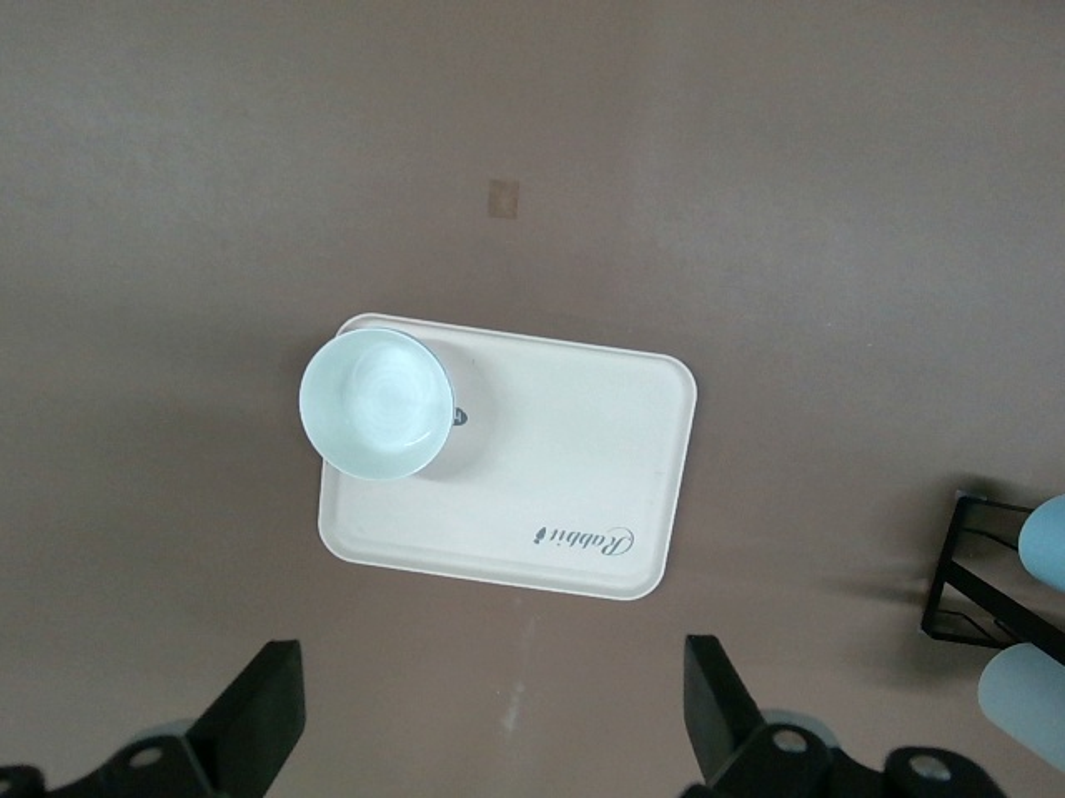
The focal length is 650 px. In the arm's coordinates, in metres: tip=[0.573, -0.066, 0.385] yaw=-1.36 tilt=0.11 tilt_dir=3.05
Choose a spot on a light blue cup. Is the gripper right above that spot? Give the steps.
Light blue cup: pixel (375, 389)
Spot straight below the gripper: (540, 391)
Error right in the image ≈ -0.135 m
Error up in the image ≈ 0.008 m
Image right, in the arm's axes = (cos(yaw), sin(yaw)) = (cos(-1.36), sin(-1.36)) = (0.209, -0.978)
Image up, in the arm's axes = (-sin(yaw), cos(yaw)) = (0.978, 0.209)
Move = error right × image right + error up × image up = -0.135 × (0.209, -0.978) + 0.008 × (0.978, 0.209) = (-0.020, 0.134) m
Goal = tip + move = (0.573, -0.066) + (-0.020, 0.134) = (0.553, 0.068) m
Distance to move = √((-0.020)² + 0.134²) = 0.135 m
Lined up (within 0.02 m)? 0.135 ≥ 0.02, so no
